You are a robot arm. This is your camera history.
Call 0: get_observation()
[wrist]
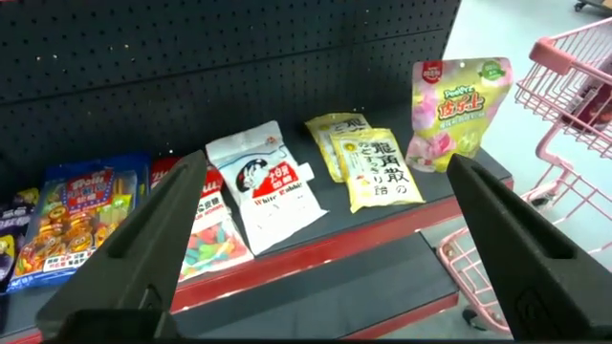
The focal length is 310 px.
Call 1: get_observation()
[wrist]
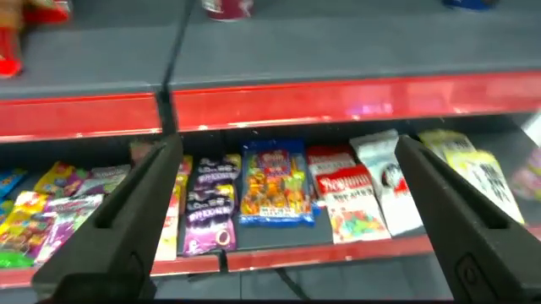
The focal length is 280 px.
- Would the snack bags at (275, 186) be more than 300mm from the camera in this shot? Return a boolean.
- true
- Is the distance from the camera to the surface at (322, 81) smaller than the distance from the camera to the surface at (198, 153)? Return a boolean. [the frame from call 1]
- true
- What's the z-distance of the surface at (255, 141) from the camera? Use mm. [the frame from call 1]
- The z-distance from the camera to the surface at (255, 141) is 712mm.
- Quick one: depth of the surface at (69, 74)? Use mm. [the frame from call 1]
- The distance from the camera to the surface at (69, 74) is 272mm.
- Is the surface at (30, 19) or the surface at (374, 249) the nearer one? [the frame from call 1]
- Looking at the surface at (30, 19) and the surface at (374, 249), what sits nearer the lens is the surface at (30, 19).
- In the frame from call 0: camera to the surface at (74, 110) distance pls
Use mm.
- From the lens, the surface at (74, 110) is about 501mm away.
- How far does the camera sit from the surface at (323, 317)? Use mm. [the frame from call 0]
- The estimated depth of the surface at (323, 317) from the camera is 790mm.
